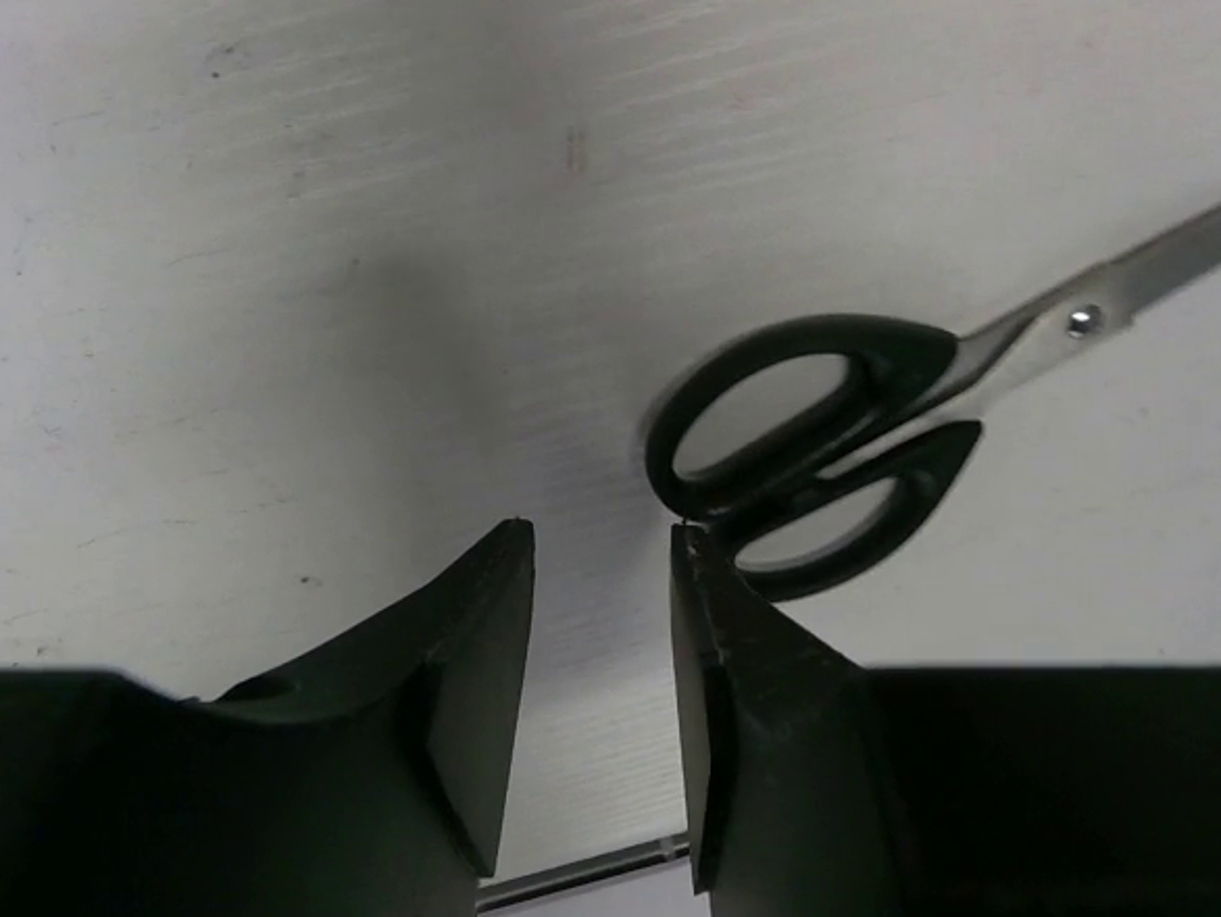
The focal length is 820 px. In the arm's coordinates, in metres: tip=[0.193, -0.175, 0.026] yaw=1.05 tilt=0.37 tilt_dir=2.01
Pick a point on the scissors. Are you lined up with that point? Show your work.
Scissors: at (859, 440)
Where the gripper would land: (584, 491)
Gap right in the picture ≈ 0.054 m
Gap up in the picture ≈ 0.008 m
Picture right, in the arm's axes = (cos(yaw), sin(yaw)) = (cos(1.05), sin(1.05)) = (0.498, 0.867)
Picture up, in the arm's axes = (-sin(yaw), cos(yaw)) = (-0.867, 0.498)
Move = gap right · picture right + gap up · picture up = 0.054 · (0.498, 0.867) + 0.008 · (-0.867, 0.498) = (0.020, 0.051) m
Target = tip + move = (0.193, -0.175) + (0.020, 0.051) = (0.213, -0.124) m
Length of the move = √(0.020² + 0.051²) = 0.055 m
Lined up (within 0.02 m)? 0.055 ≥ 0.02, so no
